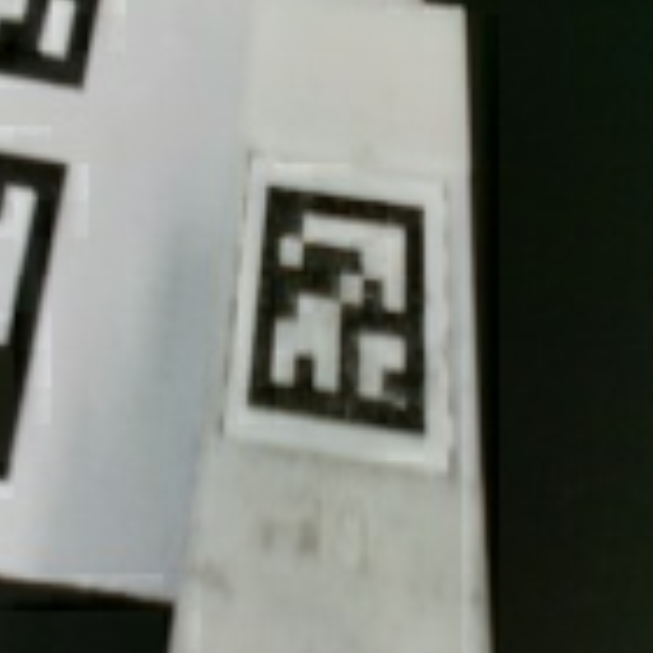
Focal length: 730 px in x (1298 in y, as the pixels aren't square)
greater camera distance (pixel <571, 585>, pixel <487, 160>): pixel <487, 160>
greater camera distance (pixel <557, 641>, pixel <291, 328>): pixel <557, 641>
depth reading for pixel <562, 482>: 6 in
